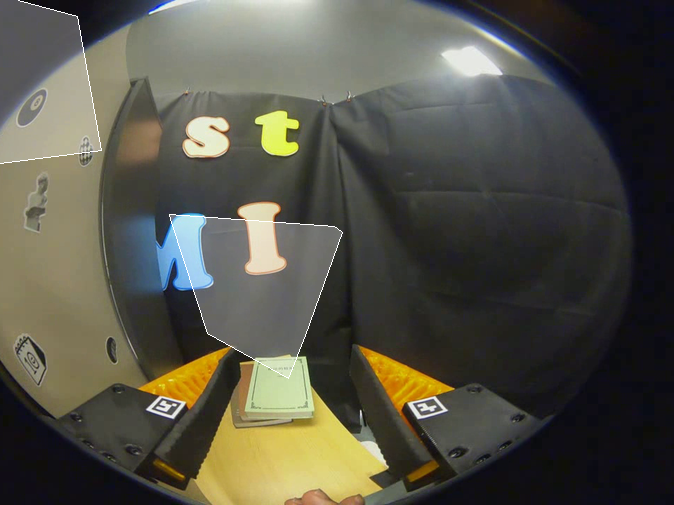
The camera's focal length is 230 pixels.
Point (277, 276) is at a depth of 911 millimetres.
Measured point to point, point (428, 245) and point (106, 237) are 862 millimetres apart.
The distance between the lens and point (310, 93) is 997 millimetres.
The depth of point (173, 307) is 651 millimetres.
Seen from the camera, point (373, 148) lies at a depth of 851 millimetres.
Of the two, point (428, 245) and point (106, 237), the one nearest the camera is point (106, 237).
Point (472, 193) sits 630 millimetres from the camera.
